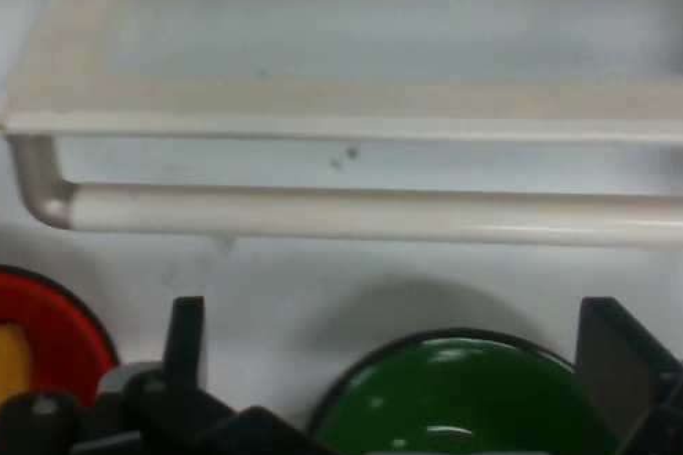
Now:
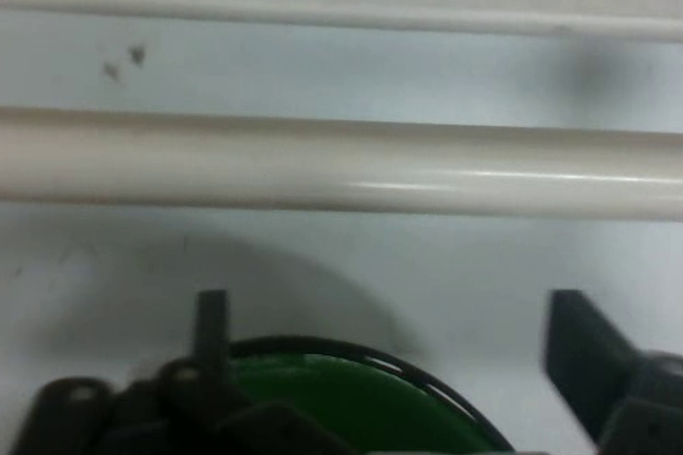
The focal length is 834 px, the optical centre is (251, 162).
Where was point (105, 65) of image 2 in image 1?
[330, 161]
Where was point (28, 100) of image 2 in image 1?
[282, 184]
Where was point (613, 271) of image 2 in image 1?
out of view
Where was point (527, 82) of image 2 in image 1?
[629, 164]
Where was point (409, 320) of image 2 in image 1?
[548, 331]
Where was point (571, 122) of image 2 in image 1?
[664, 192]
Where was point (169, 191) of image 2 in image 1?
[398, 233]
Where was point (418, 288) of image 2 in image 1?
[553, 309]
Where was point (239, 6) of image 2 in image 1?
[438, 136]
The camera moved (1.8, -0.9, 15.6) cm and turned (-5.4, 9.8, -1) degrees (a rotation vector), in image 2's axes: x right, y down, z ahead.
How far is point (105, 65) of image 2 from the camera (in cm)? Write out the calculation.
Match in image 1: (330, 161)
Lens distortion: small
Corrected for the turn = (330, 161) rotated by (5.4, -9.8, 1) degrees = (188, 82)
Disparity in x = 188 − 105 = 83 px
Pixels from centre = 188 − 251 = -63 px
Depth = (focal length × move right − pixels from centre × move ahead) / disparity = (834 × 1.8 − (-63) × 15.6) / 83 = (1501.2 − (-982.8)) / 83 = 2484 / 83 = 29.9 cm
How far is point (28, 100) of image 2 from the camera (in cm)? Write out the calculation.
Match in image 1: (282, 184)
Lens distortion: small
Corrected for the turn = (282, 184) rotated by (5.4, -9.8, 1) degrees = (139, 104)
Disparity in x = 139 − 28 = 111 px
Pixels from centre = 139 − 251 = -112 px
Depth = (focal length × move right − pixels from centre × move ahead) / disparity = (834 × 1.8 − (-112) × 15.6) / 111 = (1501.2 − (-1747.2)) / 111 = 3248.4 / 111 = 29.3 cm
